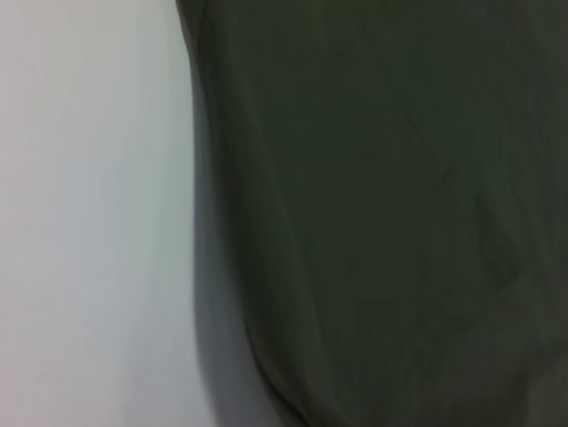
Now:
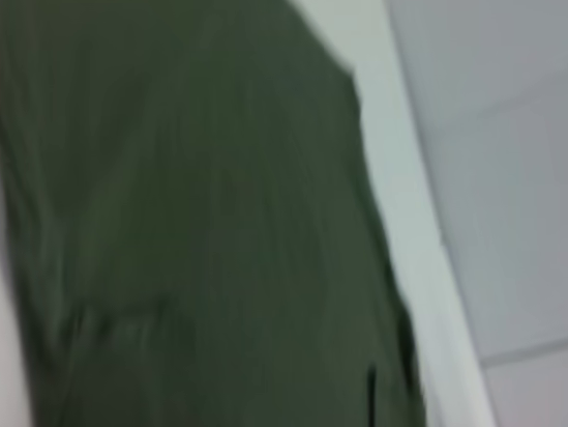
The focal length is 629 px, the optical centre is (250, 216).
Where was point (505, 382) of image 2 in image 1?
out of view
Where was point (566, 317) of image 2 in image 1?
out of view
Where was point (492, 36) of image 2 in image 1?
out of view
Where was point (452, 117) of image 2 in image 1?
out of view
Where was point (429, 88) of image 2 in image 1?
out of view
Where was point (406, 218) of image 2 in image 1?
out of view
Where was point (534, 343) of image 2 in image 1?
out of view
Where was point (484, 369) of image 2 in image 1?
out of view
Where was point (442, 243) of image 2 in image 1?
out of view
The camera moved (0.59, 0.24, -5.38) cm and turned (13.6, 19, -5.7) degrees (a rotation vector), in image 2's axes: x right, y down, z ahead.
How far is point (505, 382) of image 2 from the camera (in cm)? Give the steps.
In image 1: out of view, so can't triangulate
Depth ≈ 91.2 cm
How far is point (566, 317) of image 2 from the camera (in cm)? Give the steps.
In image 1: out of view, so can't triangulate
Depth ≈ 89.3 cm
